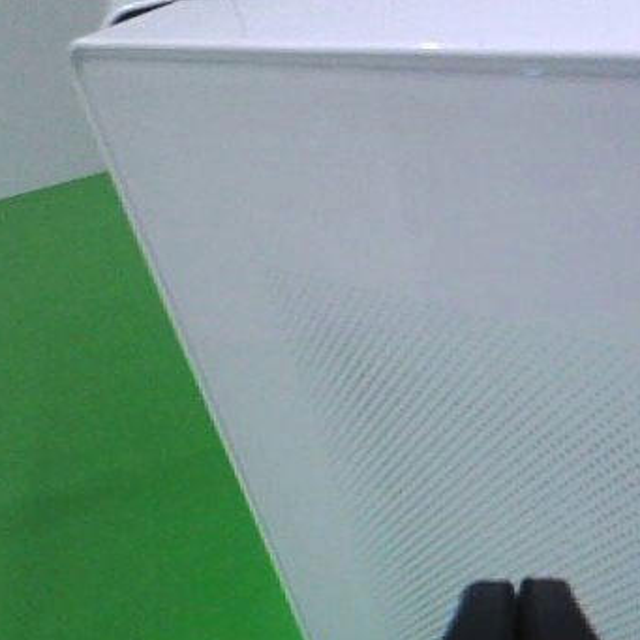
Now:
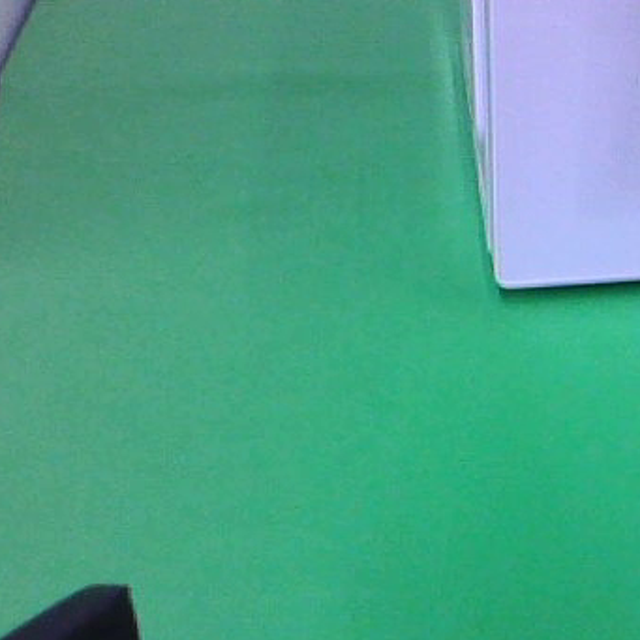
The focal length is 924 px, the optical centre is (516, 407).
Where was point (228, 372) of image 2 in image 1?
out of view
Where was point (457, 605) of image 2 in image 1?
out of view
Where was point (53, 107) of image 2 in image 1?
out of view
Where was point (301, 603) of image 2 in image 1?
out of view
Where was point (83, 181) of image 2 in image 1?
out of view
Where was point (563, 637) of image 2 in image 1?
out of view
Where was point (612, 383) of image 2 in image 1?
out of view
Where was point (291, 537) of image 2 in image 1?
out of view
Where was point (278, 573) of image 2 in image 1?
out of view
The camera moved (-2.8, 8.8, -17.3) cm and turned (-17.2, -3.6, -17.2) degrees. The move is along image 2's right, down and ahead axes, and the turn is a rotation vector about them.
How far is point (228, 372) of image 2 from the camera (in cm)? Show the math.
Match in image 1: out of view, so can't triangulate
Depth by eye ~ 49.2 cm
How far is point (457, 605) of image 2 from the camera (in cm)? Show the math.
Match in image 1: out of view, so can't triangulate
Depth by eye ~ 40.9 cm
